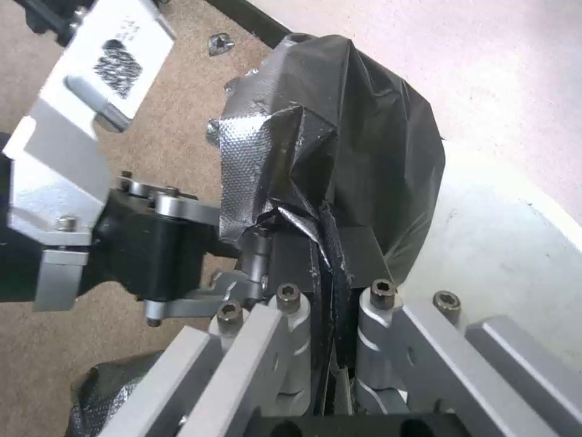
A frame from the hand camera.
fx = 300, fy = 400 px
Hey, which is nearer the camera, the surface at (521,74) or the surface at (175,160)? The surface at (521,74).
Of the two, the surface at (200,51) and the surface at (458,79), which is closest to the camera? The surface at (458,79).
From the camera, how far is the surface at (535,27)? 14.6 in.
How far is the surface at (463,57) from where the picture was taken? 17.5 in.
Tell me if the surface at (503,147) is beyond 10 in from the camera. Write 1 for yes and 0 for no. 1
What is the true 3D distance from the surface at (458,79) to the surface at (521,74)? 3.3 in.
